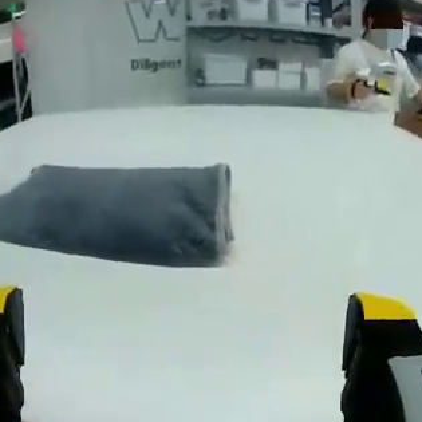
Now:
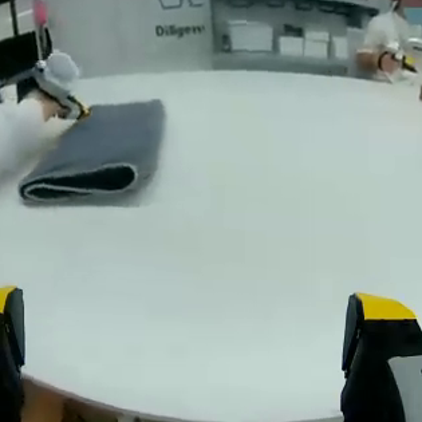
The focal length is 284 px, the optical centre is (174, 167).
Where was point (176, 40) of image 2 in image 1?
[150, 74]
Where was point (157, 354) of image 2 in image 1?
[151, 394]
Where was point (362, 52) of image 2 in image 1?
[333, 83]
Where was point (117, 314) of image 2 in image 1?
[106, 355]
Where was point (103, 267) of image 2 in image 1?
[88, 307]
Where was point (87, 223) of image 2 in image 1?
[69, 262]
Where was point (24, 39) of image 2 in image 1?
[1, 68]
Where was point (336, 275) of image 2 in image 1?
[324, 305]
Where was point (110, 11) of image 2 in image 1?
[87, 43]
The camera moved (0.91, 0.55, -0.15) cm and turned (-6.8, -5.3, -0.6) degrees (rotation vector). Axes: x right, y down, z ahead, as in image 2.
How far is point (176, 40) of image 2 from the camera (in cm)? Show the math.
Match in image 1: (150, 74)
Lens distortion: too large to triangulate
Depth by eye ≈ 264.5 cm
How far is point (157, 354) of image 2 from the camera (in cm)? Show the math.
Match in image 1: (151, 394)
Lens distortion: too large to triangulate
Depth by eye ≈ 17.0 cm
